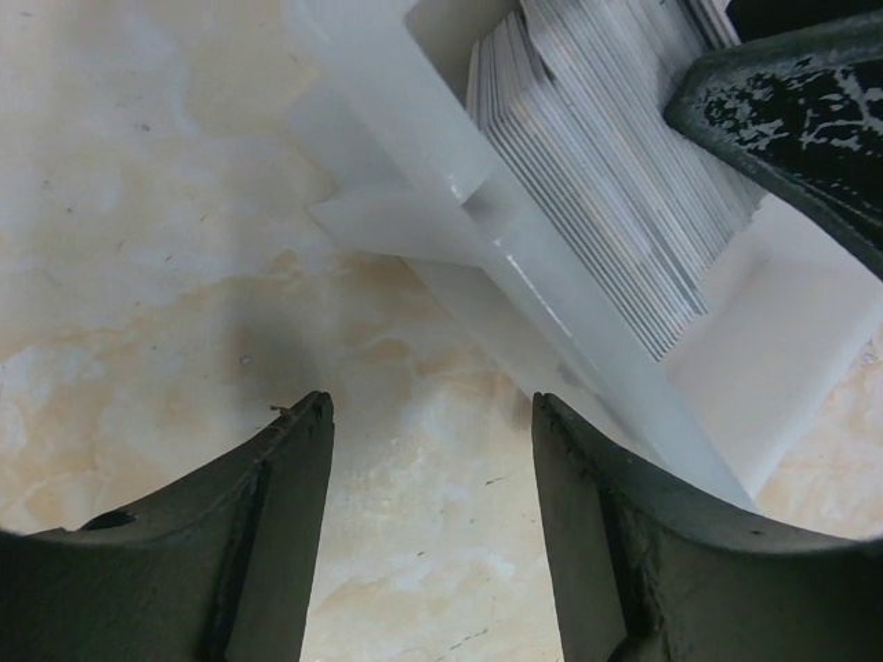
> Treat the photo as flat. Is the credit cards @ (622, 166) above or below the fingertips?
above
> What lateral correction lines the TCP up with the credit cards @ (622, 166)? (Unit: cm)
right by 3.1
